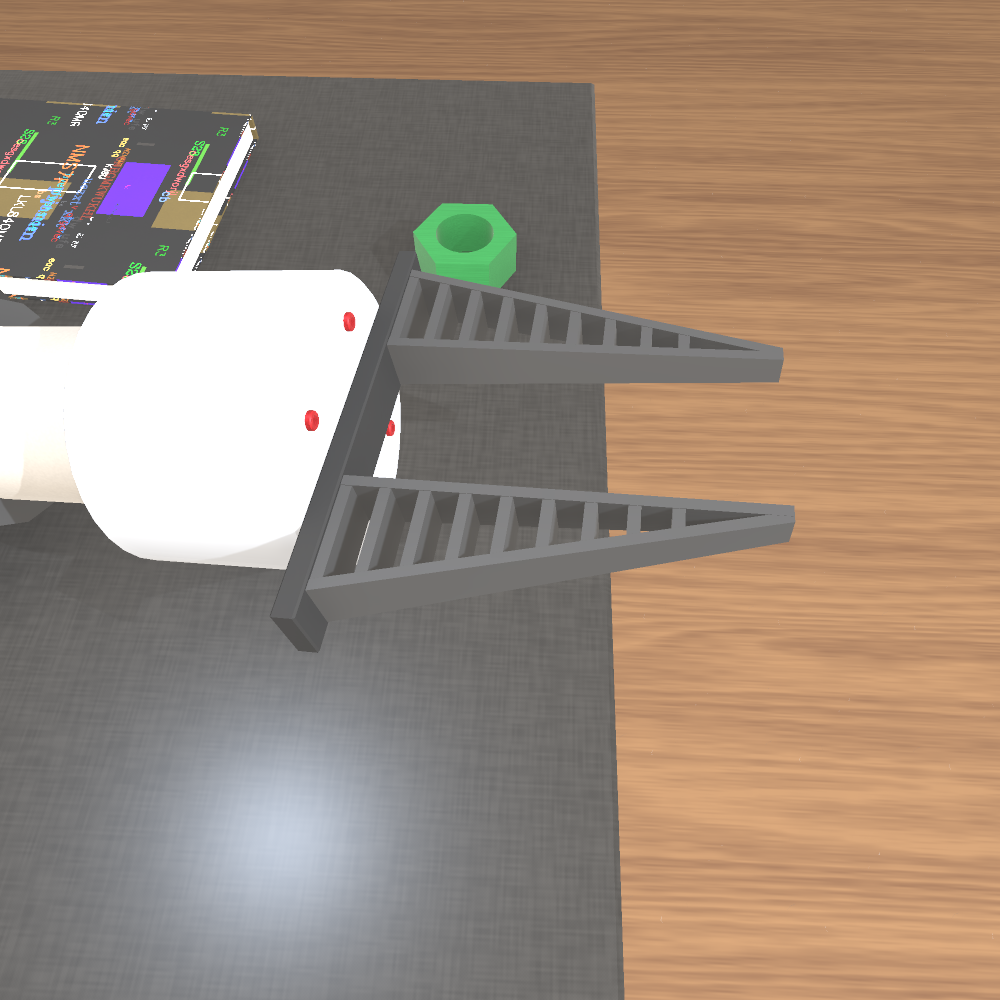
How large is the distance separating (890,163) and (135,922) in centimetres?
166.4

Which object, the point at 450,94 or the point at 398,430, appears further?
the point at 450,94

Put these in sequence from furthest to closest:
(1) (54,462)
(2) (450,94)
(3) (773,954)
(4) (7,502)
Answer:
(3) (773,954), (2) (450,94), (4) (7,502), (1) (54,462)

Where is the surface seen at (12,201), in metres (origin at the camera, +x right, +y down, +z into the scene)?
(-0.223, -0.137, 0.353)

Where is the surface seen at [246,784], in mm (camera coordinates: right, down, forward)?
(-76, 85, 231)

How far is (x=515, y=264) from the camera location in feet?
1.126

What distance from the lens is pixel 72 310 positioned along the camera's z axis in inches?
13.18

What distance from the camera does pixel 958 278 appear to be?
50.43 inches

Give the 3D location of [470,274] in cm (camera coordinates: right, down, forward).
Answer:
(-1.2, -9.5, 32.5)

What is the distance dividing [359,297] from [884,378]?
114.9 centimetres

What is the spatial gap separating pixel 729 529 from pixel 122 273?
0.283 metres

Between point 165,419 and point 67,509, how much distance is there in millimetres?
135

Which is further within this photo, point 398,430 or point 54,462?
point 398,430

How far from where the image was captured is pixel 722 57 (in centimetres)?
163.6

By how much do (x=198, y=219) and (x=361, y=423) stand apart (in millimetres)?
206

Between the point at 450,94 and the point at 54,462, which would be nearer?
the point at 54,462

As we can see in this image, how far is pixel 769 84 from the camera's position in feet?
5.192

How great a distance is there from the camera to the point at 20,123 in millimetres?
384

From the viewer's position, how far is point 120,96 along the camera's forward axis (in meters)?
0.420

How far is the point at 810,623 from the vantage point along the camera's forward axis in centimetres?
95.9

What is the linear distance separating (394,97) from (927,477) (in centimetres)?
94.3

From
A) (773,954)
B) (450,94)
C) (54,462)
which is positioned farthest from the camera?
(773,954)

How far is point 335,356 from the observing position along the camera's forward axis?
19.6 centimetres
